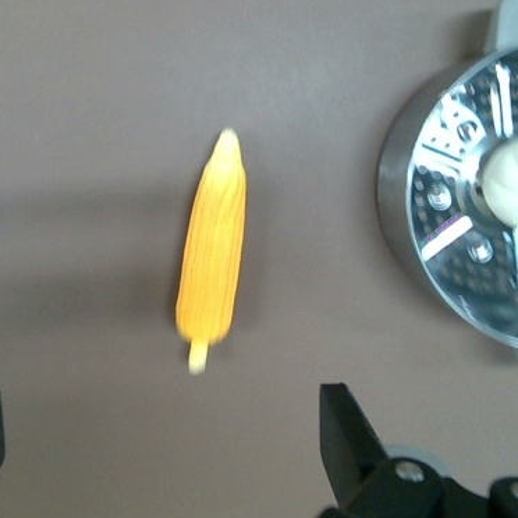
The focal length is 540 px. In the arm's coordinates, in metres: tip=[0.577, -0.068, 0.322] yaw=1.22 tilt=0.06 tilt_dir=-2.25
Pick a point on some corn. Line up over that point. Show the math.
Corn: pixel (212, 256)
Where the gripper would land: (200, 235)
Offset right in the image: about 0.009 m
Offset up in the image: about -0.017 m
Image right, in the arm's axes = (cos(yaw), sin(yaw)) = (cos(1.22), sin(1.22)) = (0.344, 0.939)
Image up, in the arm's axes = (-sin(yaw), cos(yaw)) = (-0.939, 0.344)
Move = offset right * image right + offset up * image up = 0.009 * (0.344, 0.939) + (-0.017) * (-0.939, 0.344) = (0.019, 0.003) m
Target = tip + move = (0.577, -0.068) + (0.019, 0.003) = (0.596, -0.065) m
Distance to move = sqrt(0.019^2 + 0.003^2) = 0.019 m
Lined up to begin with (within 0.02 m)? 0.019 < 0.02, so yes
